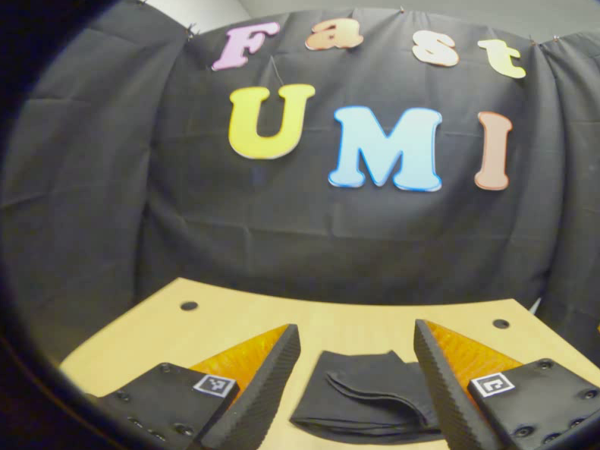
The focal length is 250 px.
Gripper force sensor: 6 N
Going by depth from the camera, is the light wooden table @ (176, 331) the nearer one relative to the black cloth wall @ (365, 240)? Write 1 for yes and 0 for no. 1
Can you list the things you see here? I can see a light wooden table, a folded dark cloth item, two gripper fingers with black and orange parts, a black curtain and colourful letters.
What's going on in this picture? A gripper with two fingers is held over a folded dark piece of fabric on a wooden table, in front of a black curtain decorated with colourful letters.
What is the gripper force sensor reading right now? The gripper force sensor reads 6 N.
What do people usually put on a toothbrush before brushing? Toothpaste
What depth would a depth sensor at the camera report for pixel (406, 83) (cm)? About 69.5 centimetres
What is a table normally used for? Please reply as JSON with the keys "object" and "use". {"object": "table", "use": "holding things up on a flat surface for work or meals"}
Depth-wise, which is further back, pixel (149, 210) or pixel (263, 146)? Pixel (149, 210)
